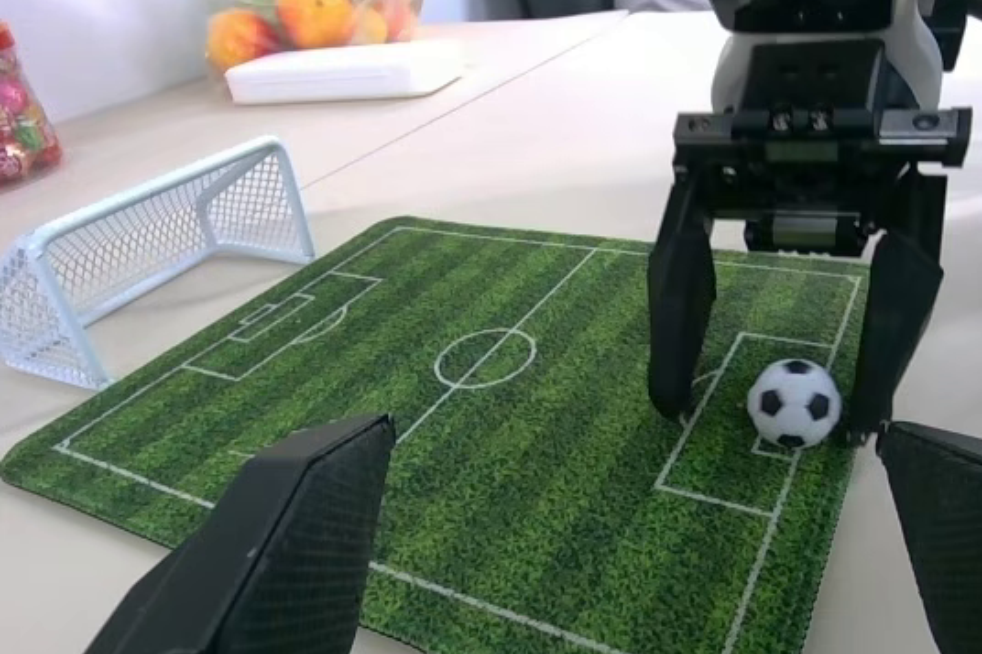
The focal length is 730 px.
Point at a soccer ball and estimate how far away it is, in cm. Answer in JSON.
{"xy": [796, 403], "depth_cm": 18.4}
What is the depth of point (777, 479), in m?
0.178
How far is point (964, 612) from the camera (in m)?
0.081
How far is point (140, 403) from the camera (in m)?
0.241
